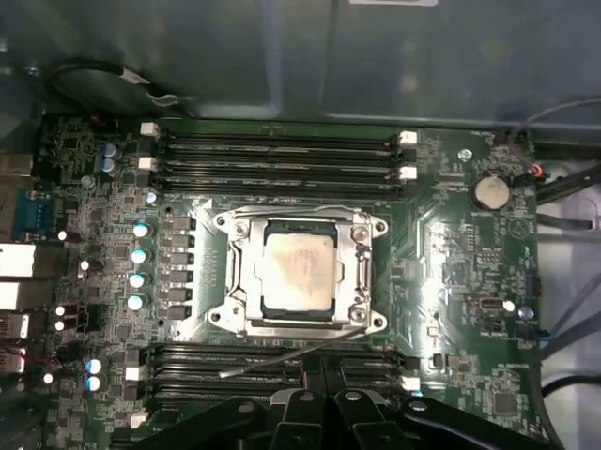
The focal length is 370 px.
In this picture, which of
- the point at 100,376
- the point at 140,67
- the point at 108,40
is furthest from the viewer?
the point at 100,376

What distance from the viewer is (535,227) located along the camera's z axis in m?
0.22

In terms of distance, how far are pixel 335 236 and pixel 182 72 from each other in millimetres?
118

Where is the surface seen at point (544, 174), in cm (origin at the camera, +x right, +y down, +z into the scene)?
(13.9, -3.1, 20.8)

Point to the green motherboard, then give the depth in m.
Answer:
(451, 244), 0.221 m

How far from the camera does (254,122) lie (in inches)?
8.92

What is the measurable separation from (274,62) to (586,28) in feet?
0.40

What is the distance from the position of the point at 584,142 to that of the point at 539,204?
5.2 cm

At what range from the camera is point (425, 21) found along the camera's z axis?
0.444ft

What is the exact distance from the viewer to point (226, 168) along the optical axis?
0.724 ft

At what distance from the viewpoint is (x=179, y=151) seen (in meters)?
0.22

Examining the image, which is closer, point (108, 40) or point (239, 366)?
point (108, 40)

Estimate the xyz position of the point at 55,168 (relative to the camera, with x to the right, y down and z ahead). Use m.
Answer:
(-0.144, -0.036, 0.220)

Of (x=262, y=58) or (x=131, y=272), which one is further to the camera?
(x=131, y=272)

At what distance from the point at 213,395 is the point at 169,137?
0.15 meters

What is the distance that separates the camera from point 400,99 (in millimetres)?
199

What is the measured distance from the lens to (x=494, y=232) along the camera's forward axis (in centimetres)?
22.2

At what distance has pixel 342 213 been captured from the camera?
0.721 feet
